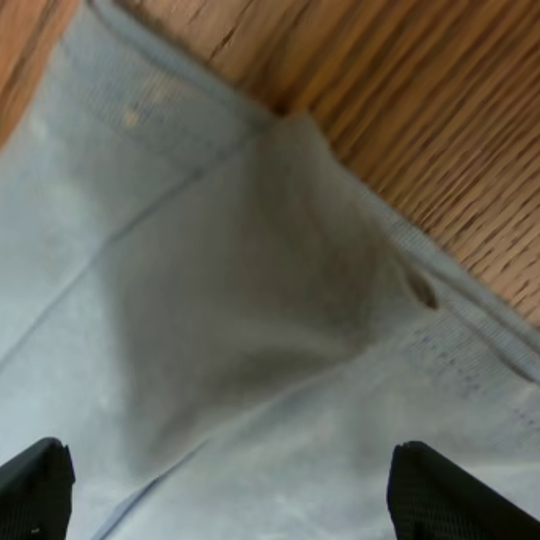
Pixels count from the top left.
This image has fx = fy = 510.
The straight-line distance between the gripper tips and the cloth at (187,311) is 0.046 m.
